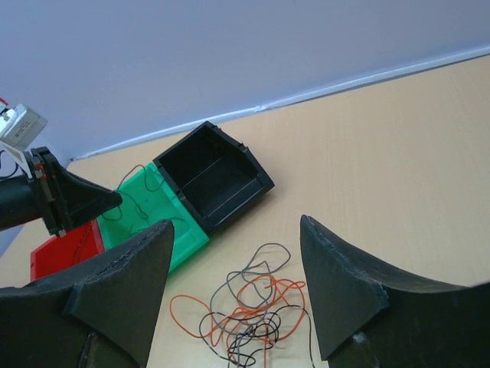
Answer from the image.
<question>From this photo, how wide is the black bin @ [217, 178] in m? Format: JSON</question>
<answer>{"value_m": 0.119}</answer>
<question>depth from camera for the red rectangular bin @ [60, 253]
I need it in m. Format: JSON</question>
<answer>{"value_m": 0.493}</answer>
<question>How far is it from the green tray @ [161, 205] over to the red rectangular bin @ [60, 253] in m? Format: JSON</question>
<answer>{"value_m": 0.179}</answer>
